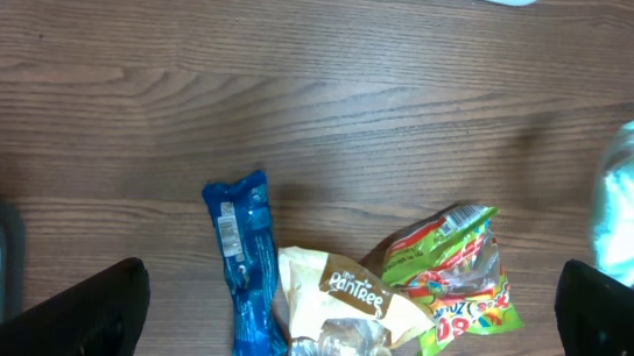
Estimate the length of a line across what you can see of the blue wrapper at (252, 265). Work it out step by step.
Physical size ≈ 4.8 cm
Opposite edges: (224, 269), (276, 262)
Apparent size = √((276 − 224)² + (269 − 262)²) = 52 px
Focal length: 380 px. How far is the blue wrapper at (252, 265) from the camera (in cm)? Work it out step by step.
Distance = focal length × physical size ÷ apparent size = 380 × 4.8 ÷ 52 = 35.1 cm
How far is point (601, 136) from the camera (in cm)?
41.5
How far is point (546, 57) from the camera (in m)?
0.40
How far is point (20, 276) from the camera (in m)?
0.35
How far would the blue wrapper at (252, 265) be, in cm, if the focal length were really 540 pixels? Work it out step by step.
Distance = focal length × physical size ÷ apparent size = 540 × 4.8 ÷ 52 = 49.8 cm
